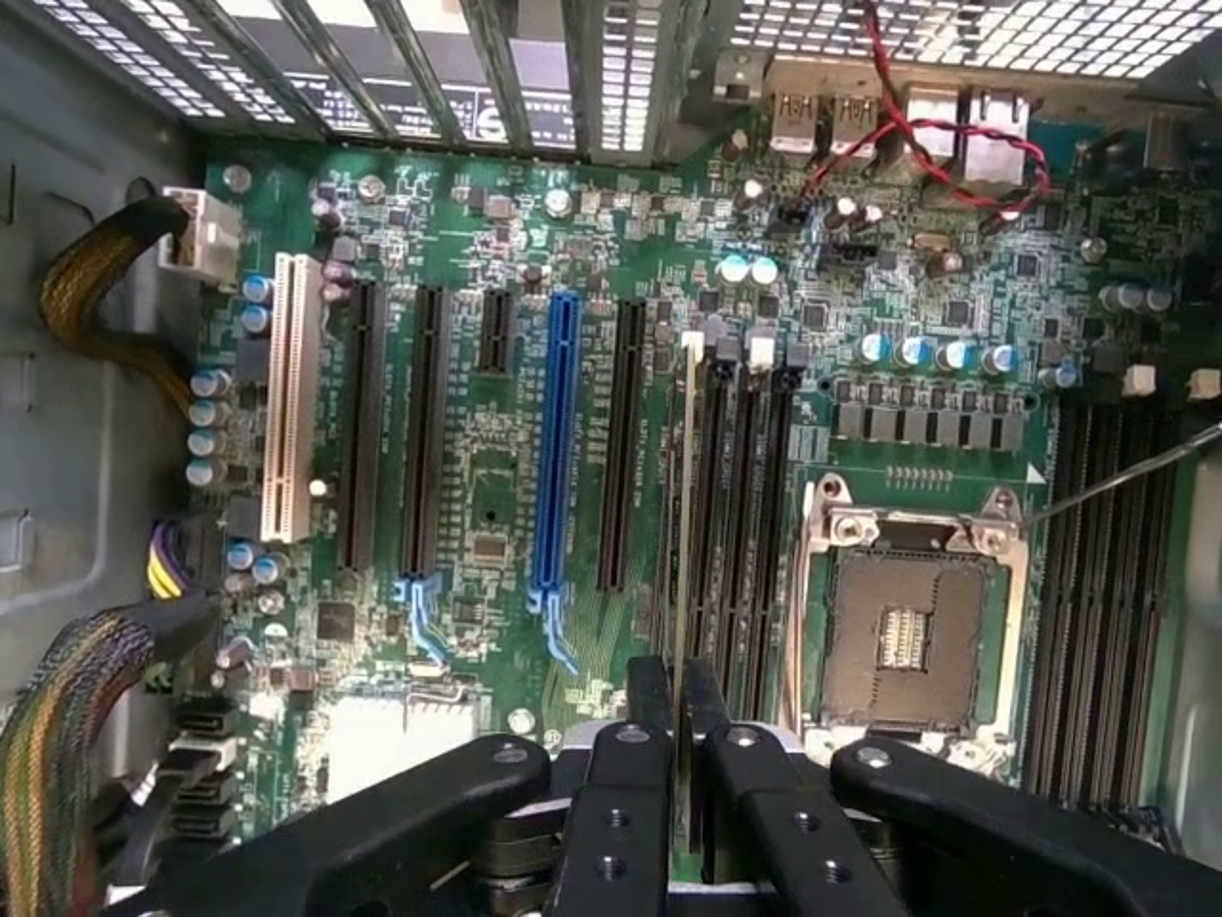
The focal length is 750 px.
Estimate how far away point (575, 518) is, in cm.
23.7
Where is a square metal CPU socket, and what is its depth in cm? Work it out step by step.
Location: (905, 610)
Endpoints: (828, 632), (978, 649)
Size in the image = sqrt((978 - 828)^2 + (649 - 632)^2) = 151 px
True size: about 4.9 cm
Depth = focal length * true size / size in the image = 750 * 4.9 / 151 = 24.3 cm
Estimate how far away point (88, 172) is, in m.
0.190
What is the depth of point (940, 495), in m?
0.239
